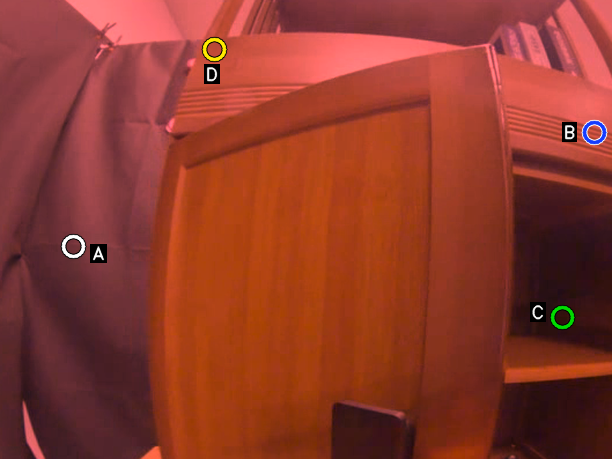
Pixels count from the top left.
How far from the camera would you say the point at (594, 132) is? About 33.7 cm from the camera.
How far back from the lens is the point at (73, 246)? About 91.9 cm from the camera.
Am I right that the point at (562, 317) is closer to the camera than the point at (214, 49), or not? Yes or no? No.
